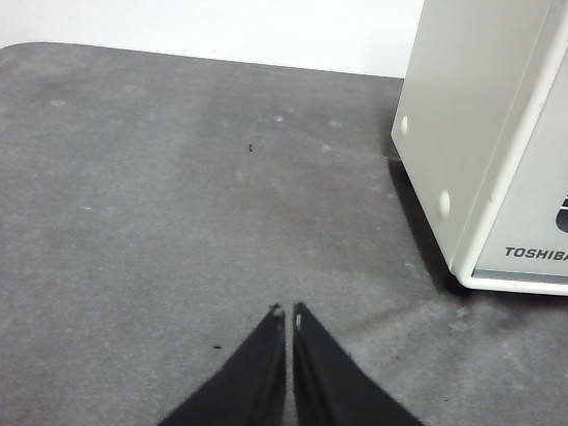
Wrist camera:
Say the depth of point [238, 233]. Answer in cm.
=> 34.4 centimetres
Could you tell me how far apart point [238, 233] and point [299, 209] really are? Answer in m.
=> 0.059 metres
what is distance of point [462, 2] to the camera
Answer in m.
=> 0.291 metres
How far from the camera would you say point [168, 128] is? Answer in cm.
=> 48.0 centimetres
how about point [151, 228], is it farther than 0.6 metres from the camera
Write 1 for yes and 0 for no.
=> 0
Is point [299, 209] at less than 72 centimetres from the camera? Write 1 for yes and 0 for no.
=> 1
